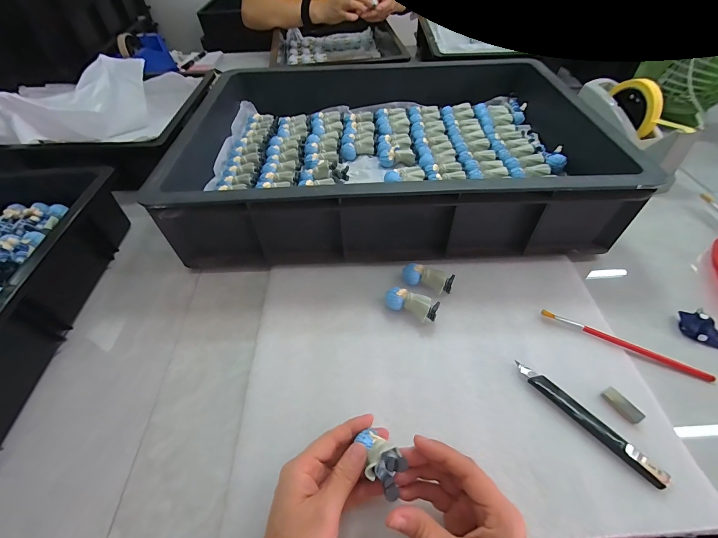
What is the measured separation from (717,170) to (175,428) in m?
0.93

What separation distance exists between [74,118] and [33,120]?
0.06 metres

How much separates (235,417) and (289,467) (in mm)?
99

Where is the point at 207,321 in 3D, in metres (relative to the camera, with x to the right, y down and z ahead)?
(-0.186, 0.065, 0.394)

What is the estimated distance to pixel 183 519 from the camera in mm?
266

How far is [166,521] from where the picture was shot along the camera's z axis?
267 mm

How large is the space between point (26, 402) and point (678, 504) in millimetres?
612

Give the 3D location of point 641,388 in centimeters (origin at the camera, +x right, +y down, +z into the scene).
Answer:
(28.1, 11.9, 31.9)

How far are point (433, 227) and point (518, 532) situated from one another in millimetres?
294

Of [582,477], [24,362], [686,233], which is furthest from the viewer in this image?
[686,233]

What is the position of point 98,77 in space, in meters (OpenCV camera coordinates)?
(-0.522, -0.384, 0.643)

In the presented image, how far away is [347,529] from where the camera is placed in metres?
0.26

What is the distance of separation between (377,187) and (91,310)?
0.39 metres

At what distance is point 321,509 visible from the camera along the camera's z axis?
0.22 m

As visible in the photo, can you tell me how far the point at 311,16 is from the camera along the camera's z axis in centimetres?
81.7

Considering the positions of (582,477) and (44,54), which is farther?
(44,54)

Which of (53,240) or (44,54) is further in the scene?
(44,54)

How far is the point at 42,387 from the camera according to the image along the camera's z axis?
1.135 ft

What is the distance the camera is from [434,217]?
1.270ft

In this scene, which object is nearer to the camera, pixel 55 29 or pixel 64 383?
pixel 64 383

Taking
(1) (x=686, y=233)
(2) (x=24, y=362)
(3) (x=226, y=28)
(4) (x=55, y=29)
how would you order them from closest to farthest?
(2) (x=24, y=362) → (1) (x=686, y=233) → (4) (x=55, y=29) → (3) (x=226, y=28)

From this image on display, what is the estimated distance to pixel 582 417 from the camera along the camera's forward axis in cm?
30.1

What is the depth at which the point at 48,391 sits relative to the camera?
34.2 cm
